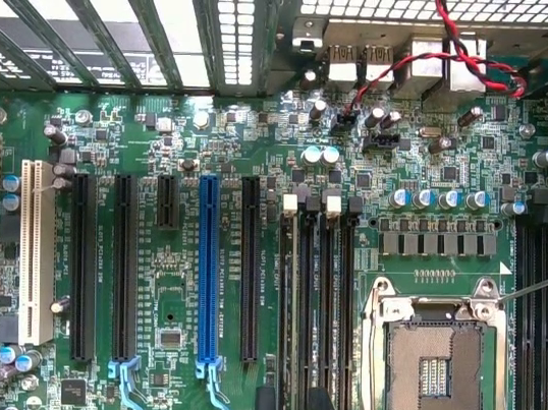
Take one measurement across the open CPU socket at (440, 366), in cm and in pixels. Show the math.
True size ≈ 7.8 cm
Opposite edges: (361, 366), (505, 367)
Apparent size = sqrt((505 - 361)^2 + (367 - 366)^2) = 144 px
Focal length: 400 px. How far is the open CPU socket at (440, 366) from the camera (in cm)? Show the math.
Depth = focal length * true size / apparent size = 400 * 7.8 / 144 = 21.7 cm
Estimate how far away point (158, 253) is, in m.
0.202
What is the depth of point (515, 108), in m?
0.212
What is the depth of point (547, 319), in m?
0.209
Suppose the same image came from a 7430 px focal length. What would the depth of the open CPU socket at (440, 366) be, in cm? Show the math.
Depth = focal length * true size / apparent size = 7430 * 7.8 / 144 = 402.5 cm
